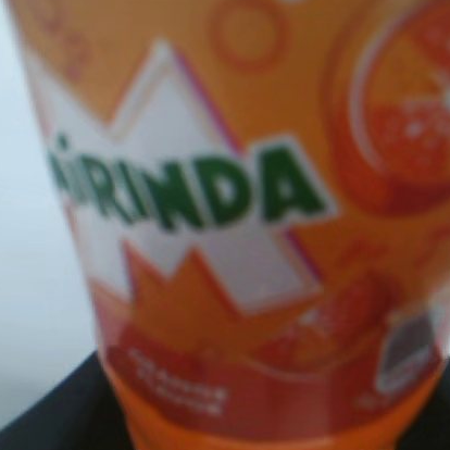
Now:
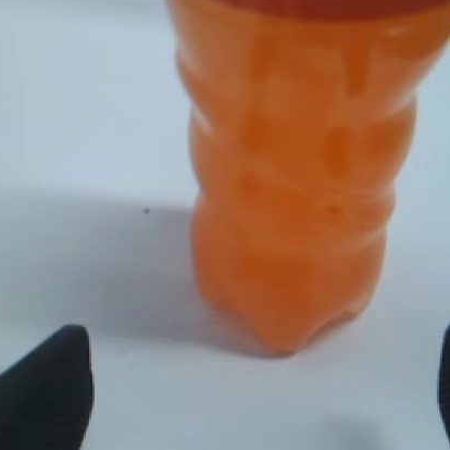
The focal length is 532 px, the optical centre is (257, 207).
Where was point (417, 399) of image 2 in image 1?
out of view
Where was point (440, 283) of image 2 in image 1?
out of view
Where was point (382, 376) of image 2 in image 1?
out of view
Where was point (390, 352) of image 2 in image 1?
out of view
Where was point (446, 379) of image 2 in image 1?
on the gripper
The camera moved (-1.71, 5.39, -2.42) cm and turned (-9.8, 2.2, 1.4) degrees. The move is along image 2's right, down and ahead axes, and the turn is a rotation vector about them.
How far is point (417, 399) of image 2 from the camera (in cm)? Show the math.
Same point in image 1: out of view, so can't triangulate
Estimated depth ≈ 15.3 cm
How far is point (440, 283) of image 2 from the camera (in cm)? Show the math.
Same point in image 1: out of view, so can't triangulate
Estimated depth ≈ 17.8 cm
